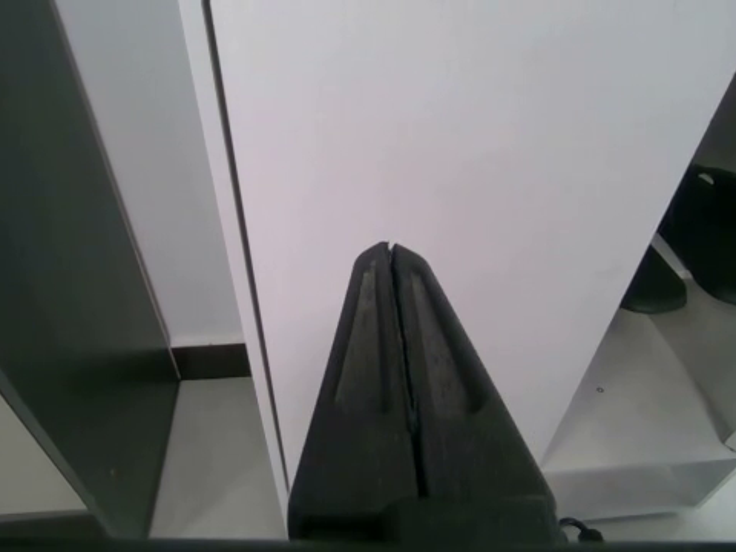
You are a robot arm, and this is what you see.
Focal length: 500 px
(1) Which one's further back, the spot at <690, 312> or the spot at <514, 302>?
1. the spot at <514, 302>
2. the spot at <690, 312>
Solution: 2
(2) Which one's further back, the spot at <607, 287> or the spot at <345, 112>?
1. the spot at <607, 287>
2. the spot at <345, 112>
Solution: 1
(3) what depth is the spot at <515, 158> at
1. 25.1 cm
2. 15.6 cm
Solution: 1
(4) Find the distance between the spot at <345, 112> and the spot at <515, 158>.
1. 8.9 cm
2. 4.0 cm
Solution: 1
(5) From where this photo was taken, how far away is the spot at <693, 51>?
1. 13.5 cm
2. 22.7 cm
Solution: 2
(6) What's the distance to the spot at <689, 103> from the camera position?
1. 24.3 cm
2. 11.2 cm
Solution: 1
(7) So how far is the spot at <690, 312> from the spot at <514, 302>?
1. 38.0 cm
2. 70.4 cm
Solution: 1
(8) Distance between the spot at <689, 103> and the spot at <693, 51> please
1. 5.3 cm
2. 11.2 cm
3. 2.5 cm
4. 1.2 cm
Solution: 3
